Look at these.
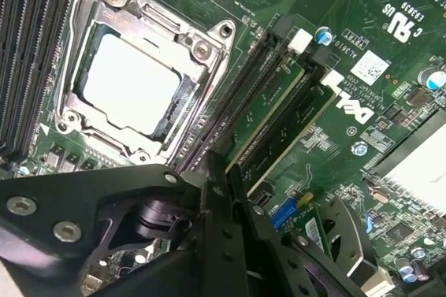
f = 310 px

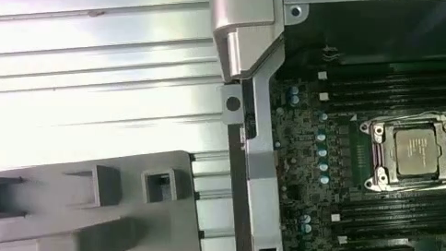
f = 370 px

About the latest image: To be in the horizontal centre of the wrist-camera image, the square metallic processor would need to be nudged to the left.
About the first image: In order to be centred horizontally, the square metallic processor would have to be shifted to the right.
